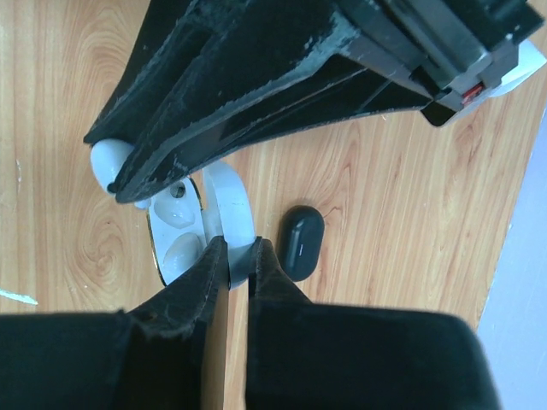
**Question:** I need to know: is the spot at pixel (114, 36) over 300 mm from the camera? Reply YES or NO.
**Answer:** NO

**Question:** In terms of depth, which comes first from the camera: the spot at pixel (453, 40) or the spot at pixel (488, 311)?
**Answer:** The spot at pixel (453, 40) is in front.

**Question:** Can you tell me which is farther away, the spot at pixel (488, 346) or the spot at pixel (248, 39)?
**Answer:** Farther: the spot at pixel (488, 346)

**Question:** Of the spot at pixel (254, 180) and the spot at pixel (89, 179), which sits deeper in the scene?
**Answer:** Looks like the spot at pixel (254, 180).

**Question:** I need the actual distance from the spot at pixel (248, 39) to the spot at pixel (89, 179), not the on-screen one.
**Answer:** About 186 mm apart.

